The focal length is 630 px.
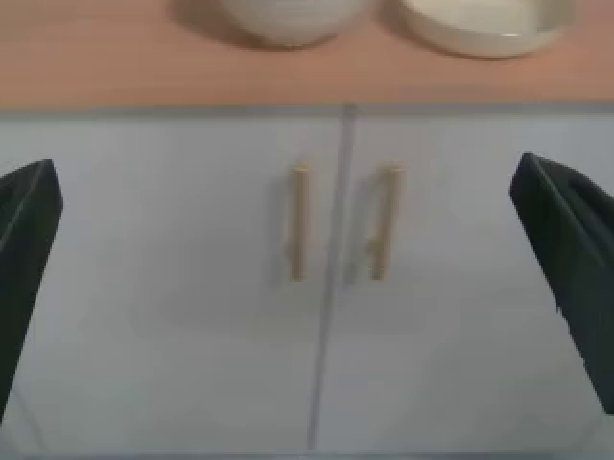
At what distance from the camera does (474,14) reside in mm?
558

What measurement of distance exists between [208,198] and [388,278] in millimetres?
217

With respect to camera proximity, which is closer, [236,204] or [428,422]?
[236,204]

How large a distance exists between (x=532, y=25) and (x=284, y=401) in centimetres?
54.8

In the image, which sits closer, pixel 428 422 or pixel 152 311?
pixel 152 311

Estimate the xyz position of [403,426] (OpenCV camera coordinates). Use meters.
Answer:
(0.135, 0.280, 0.924)

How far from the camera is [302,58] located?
48.4 centimetres

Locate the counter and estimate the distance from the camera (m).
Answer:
(73,25), 0.509 m

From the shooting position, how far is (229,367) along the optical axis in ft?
2.528

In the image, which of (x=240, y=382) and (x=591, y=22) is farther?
(x=240, y=382)

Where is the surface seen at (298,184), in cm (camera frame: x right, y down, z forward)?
(-0.9, -3.9, 53.6)

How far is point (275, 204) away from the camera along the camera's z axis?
22.32 inches

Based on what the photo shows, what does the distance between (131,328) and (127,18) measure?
1.133ft

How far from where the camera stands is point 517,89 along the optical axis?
477mm

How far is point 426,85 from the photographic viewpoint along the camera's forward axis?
46.7 cm

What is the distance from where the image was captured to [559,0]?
0.544 m

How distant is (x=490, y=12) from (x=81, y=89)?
359 mm

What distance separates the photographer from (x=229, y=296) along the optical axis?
0.665 m
